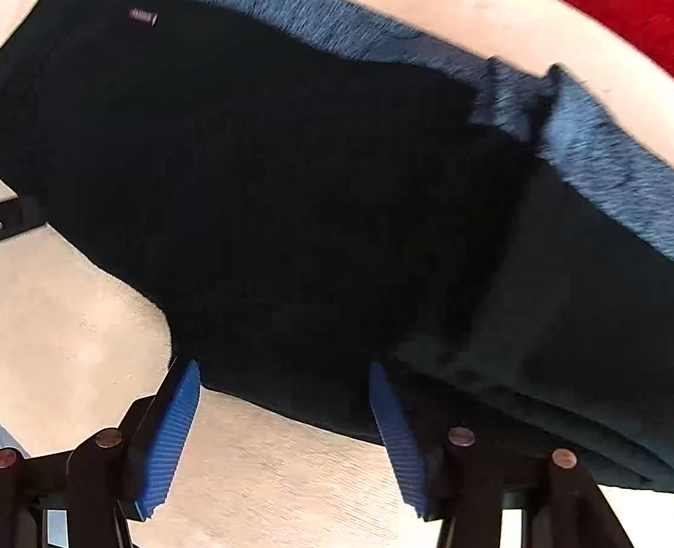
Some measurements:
Point 104,11 has a depth from the camera of 19.8 cm.
From where the picture was taken, point 208,358 is about 18.9 cm away.
Measured point to point, point 208,358 and point 104,11 are 27.9 cm apart.
The segment joining point 295,206 and point 372,217 has a length of 3.9 cm.
Point 372,217 has a depth from the camera of 18.1 cm.
Point 204,69 lies at roughly 19.5 cm from the camera.
The distance separating point 251,234 and point 204,69 is roughly 11.3 cm.
From the viewpoint of this photo, point 295,206 is 18.3 cm away.
